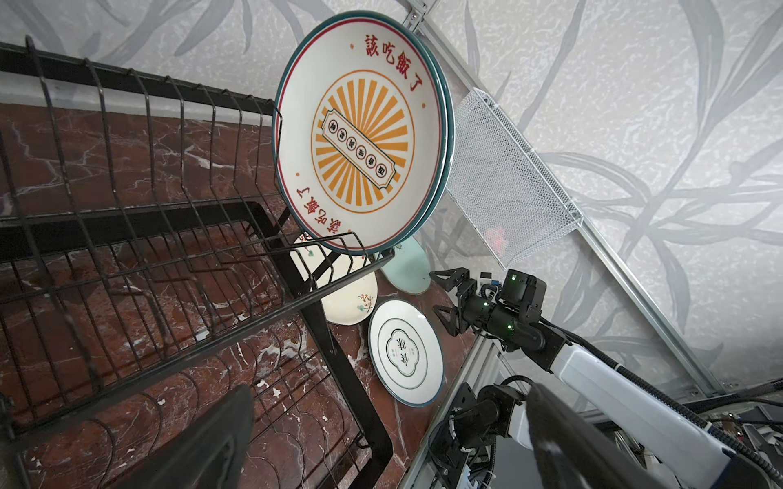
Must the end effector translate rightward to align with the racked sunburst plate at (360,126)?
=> Nope.
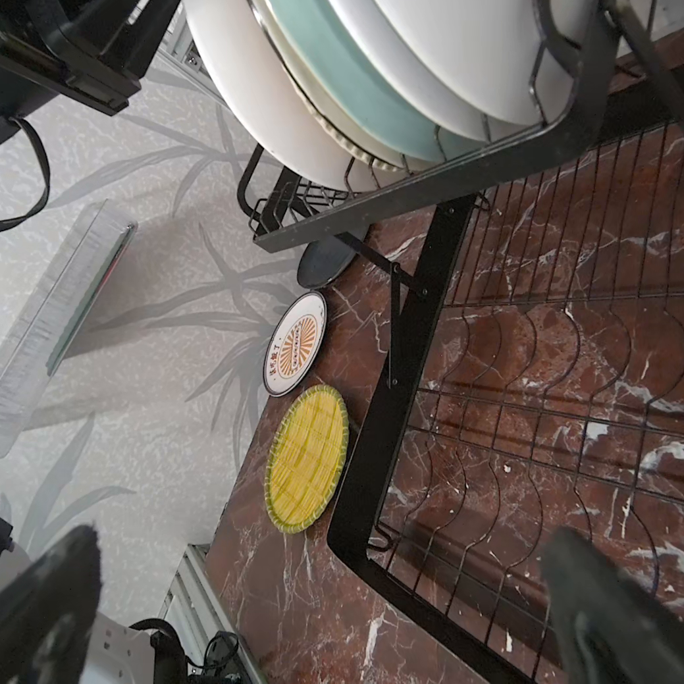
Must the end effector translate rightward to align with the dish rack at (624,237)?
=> Yep.
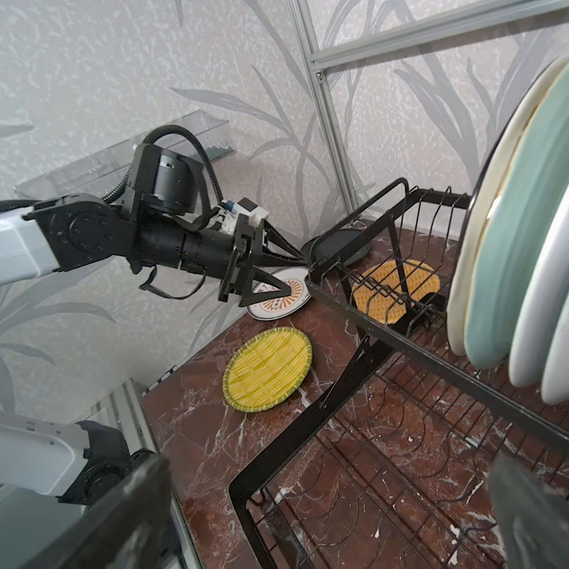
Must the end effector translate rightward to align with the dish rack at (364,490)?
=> Yep.
